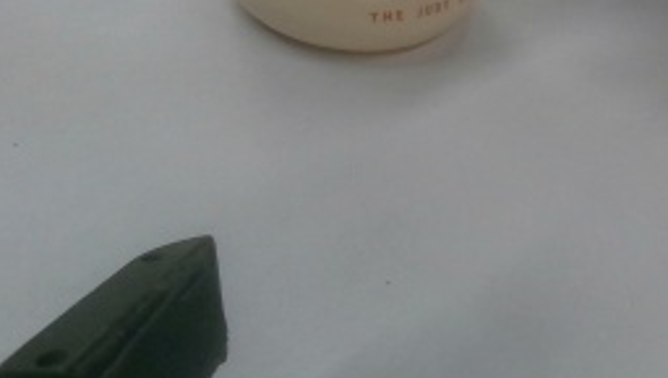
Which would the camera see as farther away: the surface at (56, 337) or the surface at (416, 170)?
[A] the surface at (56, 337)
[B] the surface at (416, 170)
B

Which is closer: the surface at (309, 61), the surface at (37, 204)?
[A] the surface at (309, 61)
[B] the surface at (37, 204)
B

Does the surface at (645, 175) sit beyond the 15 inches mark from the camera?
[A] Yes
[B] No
B

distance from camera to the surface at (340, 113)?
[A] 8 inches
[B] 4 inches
A

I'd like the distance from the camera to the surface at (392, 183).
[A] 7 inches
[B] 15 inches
A

